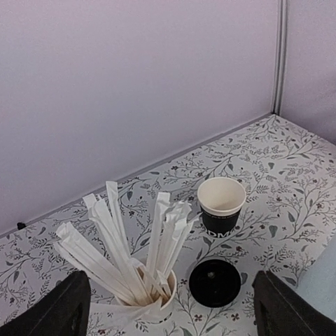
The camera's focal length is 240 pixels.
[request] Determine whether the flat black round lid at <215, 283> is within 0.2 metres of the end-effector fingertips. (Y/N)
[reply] N.
